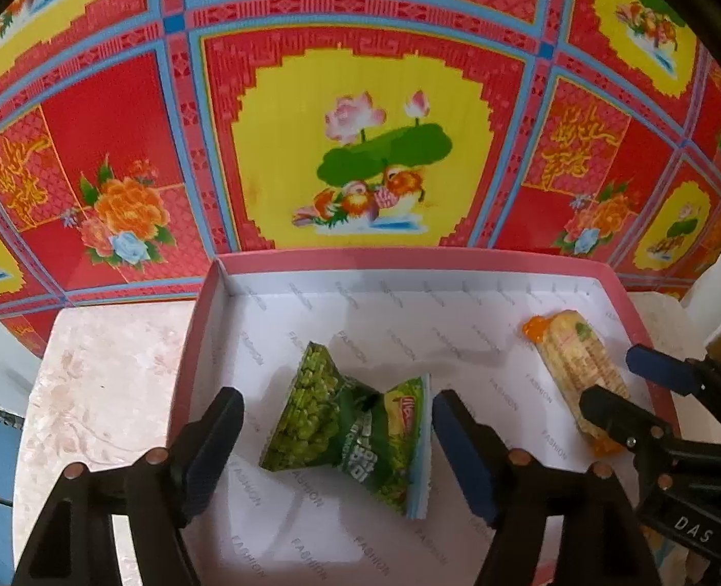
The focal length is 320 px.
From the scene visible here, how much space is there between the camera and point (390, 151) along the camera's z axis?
128 millimetres

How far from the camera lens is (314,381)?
4.82 inches

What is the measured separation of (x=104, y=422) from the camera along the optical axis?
11.7 centimetres

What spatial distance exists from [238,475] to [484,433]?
10.5 centimetres

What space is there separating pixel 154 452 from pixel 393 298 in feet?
0.495

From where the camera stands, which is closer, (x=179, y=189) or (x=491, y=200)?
(x=179, y=189)

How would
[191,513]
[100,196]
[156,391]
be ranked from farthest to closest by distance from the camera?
[156,391]
[100,196]
[191,513]

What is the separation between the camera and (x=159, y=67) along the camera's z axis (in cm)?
7.7

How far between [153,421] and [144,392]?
0.019 m

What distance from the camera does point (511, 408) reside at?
14.8cm

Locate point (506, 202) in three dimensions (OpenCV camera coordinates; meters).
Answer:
(0.081, -0.050, 0.155)

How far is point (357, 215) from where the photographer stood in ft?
0.504

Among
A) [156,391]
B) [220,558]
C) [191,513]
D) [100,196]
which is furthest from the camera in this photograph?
[156,391]

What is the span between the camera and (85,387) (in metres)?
0.126

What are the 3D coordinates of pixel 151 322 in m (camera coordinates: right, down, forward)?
(-0.130, 0.017, 0.163)

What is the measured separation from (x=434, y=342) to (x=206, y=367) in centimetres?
12.2

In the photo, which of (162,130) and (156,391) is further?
(156,391)

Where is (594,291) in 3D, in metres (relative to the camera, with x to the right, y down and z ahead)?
(0.192, -0.004, 0.204)

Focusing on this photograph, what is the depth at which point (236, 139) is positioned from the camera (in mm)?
111

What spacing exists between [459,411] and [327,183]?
109mm

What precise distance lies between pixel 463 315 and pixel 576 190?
108 mm

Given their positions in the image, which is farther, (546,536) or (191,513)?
(546,536)

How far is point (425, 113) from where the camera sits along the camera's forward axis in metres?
0.114
